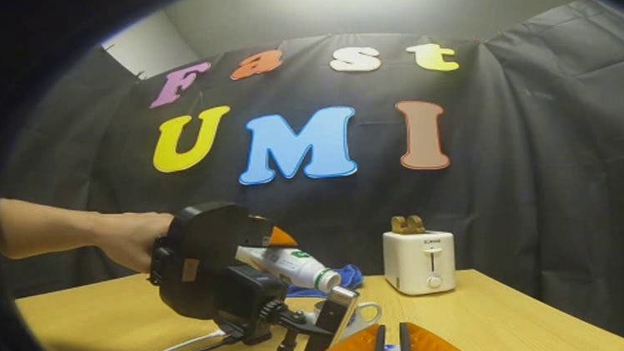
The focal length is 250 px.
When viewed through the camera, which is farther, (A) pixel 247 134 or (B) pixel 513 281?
(A) pixel 247 134

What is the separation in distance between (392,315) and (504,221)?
19.43 inches

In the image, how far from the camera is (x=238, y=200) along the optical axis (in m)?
0.758

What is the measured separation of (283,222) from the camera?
2.344 ft

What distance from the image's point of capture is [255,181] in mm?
759

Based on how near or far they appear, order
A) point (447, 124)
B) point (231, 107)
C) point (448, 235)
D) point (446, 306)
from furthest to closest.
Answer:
point (231, 107) → point (447, 124) → point (448, 235) → point (446, 306)

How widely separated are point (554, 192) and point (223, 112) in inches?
43.52

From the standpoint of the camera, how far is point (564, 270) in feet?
1.144

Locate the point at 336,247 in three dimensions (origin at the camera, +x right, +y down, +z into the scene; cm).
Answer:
(6.7, 22.8, 67.5)

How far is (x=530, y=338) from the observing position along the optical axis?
0.147 m

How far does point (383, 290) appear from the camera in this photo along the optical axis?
502mm

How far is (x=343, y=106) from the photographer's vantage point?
76.6cm

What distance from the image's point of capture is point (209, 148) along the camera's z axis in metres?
0.830

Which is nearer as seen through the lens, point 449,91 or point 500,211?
point 500,211

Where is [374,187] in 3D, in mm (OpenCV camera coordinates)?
(174, 38, 690)

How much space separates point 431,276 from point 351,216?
0.986ft

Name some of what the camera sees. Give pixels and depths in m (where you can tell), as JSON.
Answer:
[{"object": "teapot", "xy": [361, 312]}, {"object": "white toaster", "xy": [418, 260], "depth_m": 0.449}, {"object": "bottle", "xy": [290, 267]}]

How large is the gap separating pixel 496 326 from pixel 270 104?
0.887m
